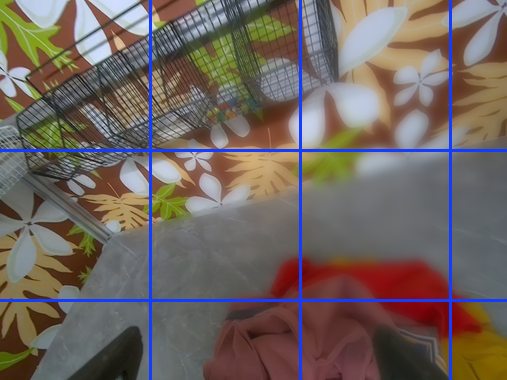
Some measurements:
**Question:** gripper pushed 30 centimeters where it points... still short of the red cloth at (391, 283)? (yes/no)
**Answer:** No.

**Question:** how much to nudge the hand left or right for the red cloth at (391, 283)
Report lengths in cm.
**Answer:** 19.7 centimeters right.

